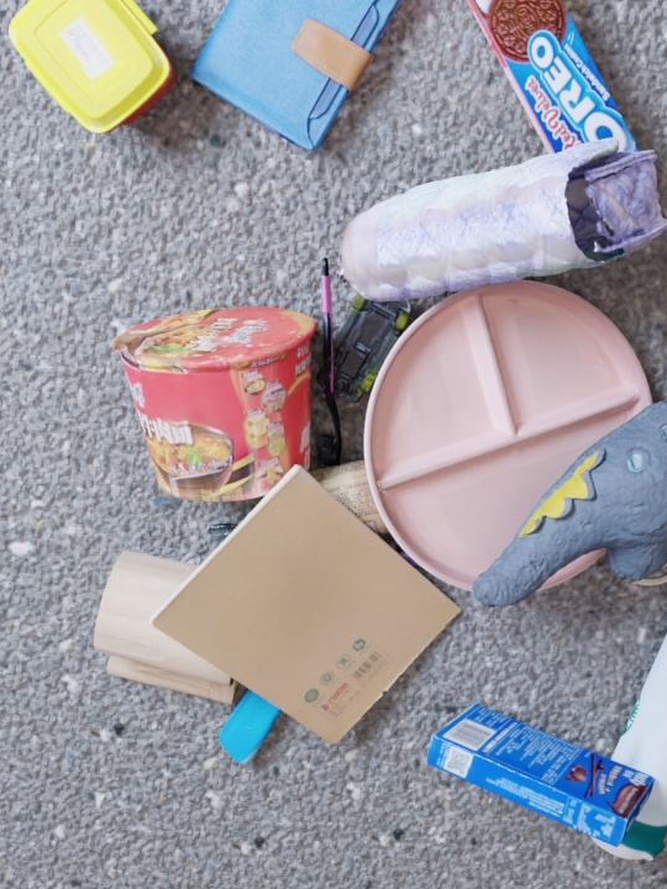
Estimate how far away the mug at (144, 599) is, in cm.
86.6
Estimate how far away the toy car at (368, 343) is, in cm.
83.5
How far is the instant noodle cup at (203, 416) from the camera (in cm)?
79.9
